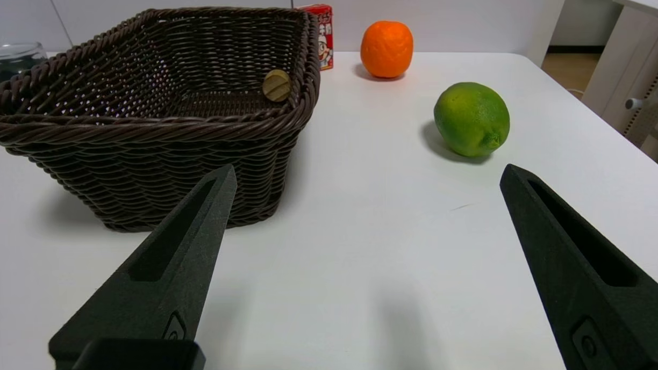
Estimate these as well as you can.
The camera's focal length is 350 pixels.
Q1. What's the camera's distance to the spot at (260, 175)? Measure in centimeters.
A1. 25.3 centimeters

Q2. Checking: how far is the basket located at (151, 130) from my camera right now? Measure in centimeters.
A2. 20.9 centimeters

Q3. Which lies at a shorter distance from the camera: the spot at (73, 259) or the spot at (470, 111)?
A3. the spot at (73, 259)

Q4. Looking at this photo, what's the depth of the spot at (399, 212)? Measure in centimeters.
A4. 30.2 centimeters

